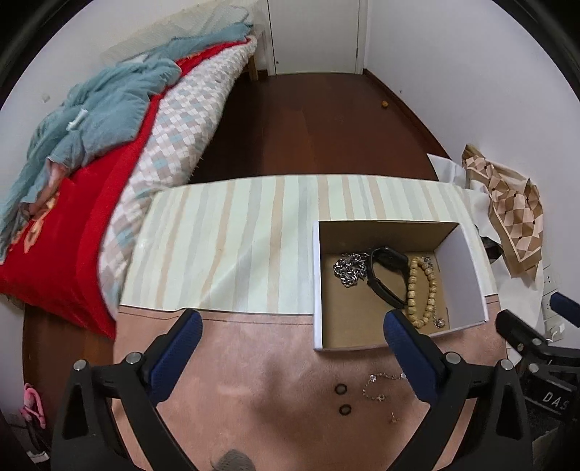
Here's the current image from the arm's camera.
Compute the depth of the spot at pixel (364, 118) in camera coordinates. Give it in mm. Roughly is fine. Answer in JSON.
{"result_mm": 1205}
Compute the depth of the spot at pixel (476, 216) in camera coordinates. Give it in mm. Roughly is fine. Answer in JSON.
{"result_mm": 557}
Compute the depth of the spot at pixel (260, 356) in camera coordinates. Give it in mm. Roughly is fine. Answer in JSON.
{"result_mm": 221}
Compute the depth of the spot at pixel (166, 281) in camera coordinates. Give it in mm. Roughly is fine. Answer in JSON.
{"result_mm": 268}
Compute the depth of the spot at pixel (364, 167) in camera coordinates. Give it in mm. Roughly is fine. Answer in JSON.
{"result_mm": 978}
